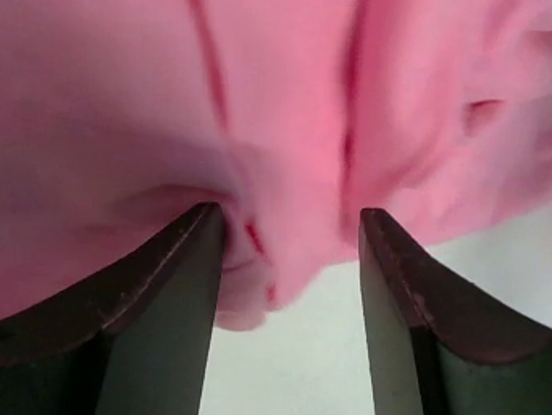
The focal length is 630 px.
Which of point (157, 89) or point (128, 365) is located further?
point (157, 89)

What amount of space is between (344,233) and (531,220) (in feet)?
0.903

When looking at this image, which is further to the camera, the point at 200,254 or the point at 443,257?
the point at 443,257

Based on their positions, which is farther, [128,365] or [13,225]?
[13,225]

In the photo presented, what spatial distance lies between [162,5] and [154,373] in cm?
7.7

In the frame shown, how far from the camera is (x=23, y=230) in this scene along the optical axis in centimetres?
14.9

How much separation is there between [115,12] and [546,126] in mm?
277

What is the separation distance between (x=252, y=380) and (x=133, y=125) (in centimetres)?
16.4

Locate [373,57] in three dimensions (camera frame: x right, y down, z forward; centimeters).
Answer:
(2.9, -4.4, 18.0)

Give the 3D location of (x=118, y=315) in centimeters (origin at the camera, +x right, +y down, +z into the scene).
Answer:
(-2.1, 1.4, 8.6)

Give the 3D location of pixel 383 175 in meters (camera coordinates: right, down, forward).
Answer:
(0.035, -0.011, 0.203)

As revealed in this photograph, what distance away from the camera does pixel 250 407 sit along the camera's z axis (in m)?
0.289

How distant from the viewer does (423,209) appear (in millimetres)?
283

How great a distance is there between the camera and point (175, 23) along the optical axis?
5.36 inches

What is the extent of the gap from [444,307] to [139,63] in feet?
0.279

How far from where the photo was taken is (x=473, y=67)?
0.236 metres

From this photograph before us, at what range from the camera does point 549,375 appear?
0.044 meters

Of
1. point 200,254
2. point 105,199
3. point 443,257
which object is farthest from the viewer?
point 443,257

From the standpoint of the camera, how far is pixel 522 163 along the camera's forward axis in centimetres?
34.6

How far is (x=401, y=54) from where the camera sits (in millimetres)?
176

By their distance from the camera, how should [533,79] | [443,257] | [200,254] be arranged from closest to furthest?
[200,254], [533,79], [443,257]

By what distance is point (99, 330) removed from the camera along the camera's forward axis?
0.262ft

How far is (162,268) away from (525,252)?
43.0 cm
